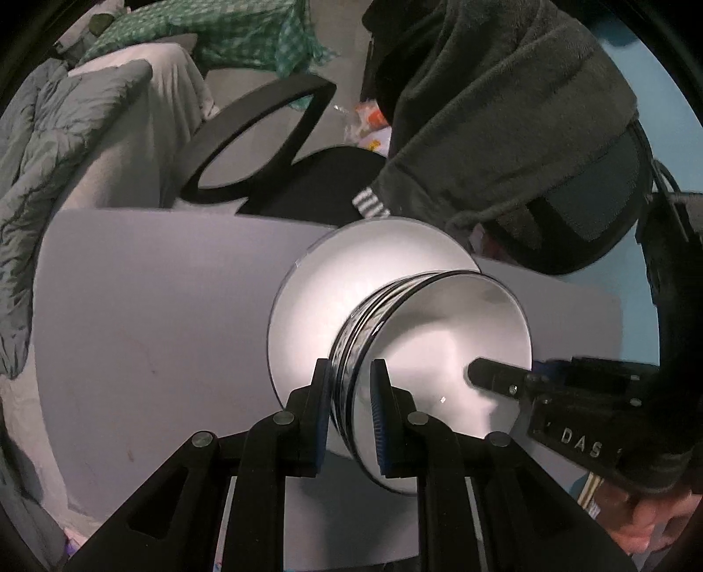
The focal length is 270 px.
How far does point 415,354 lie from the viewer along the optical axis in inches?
6.03

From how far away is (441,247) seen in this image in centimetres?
17.7

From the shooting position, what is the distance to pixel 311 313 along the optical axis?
167 millimetres

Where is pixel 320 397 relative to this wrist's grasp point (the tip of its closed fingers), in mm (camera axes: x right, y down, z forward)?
(-11, 1, -38)

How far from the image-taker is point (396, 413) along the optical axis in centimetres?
8.4

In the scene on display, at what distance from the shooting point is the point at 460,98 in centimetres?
27.0

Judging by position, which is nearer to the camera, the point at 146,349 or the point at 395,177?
the point at 146,349

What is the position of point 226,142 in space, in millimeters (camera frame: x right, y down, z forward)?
(-150, -187, 261)

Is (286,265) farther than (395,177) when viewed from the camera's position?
No

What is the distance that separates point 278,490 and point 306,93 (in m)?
0.414

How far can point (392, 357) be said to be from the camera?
0.497ft

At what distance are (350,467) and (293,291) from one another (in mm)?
165

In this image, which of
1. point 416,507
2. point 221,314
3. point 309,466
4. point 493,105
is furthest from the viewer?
point 493,105

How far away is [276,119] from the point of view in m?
0.880

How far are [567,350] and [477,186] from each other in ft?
0.922

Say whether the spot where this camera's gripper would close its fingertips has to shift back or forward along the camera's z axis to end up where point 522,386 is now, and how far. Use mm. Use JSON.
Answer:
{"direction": "back", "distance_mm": 23}

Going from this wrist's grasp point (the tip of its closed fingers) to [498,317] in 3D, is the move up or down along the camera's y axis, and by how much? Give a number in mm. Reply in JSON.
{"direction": "up", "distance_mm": 24}

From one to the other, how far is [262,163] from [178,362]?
88.7 centimetres

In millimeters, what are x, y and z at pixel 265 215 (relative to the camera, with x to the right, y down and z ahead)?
(-138, -133, 409)

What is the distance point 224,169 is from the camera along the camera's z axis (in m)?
0.826

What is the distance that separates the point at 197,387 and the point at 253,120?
0.305 m

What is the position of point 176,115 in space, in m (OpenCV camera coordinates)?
(-0.565, -0.591, 0.587)

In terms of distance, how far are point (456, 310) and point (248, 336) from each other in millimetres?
151

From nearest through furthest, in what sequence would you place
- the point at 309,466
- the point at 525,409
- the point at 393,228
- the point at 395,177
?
the point at 309,466 < the point at 525,409 < the point at 393,228 < the point at 395,177

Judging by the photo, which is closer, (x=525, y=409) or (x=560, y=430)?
(x=560, y=430)

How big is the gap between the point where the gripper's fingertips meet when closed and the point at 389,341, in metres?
0.031

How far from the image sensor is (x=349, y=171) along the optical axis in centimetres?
44.6
